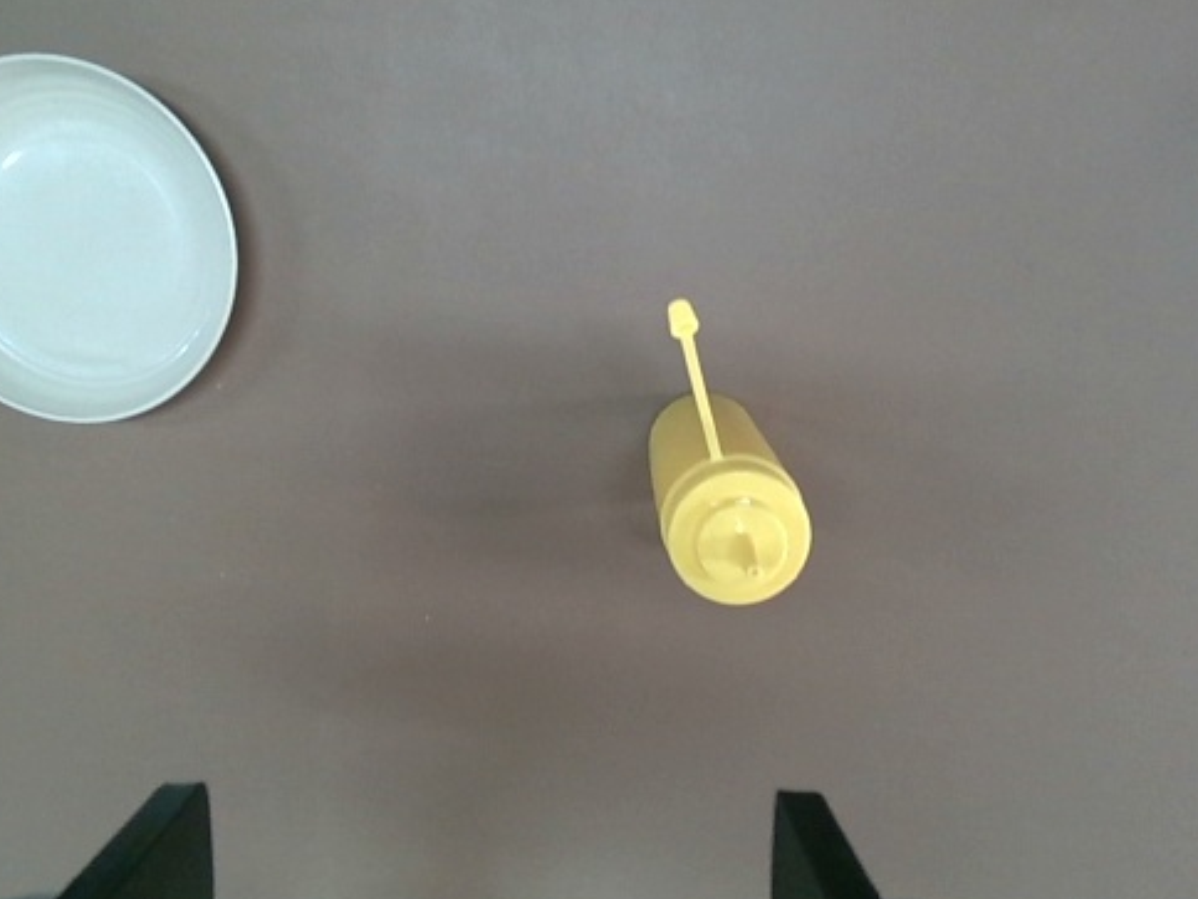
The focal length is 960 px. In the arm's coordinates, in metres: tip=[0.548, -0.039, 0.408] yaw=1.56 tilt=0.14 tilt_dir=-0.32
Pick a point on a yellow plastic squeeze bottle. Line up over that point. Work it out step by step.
Yellow plastic squeeze bottle: at (736, 521)
Spot straight below the gripper: (566, 394)
Gap right in the picture ≈ 0.076 m
Gap up in the picture ≈ -0.024 m
Picture right, in the arm's axes = (cos(yaw), sin(yaw)) = (cos(1.56), sin(1.56)) = (0.011, 1.000)
Picture up, in the arm's axes = (-sin(yaw), cos(yaw)) = (-1.000, 0.011)
Move = gap right × picture right + gap up × picture up = 0.076 × (0.011, 1.000) + (-0.024) × (-1.000, 0.011) = (0.025, 0.076) m
Goal = tip + move = (0.548, -0.039) + (0.025, 0.076) = (0.573, 0.037) m
Distance to move = √(0.025² + 0.076²) = 0.080 m
Lined up to begin with (within 0.02 m)? 0.080 ≥ 0.02, so no
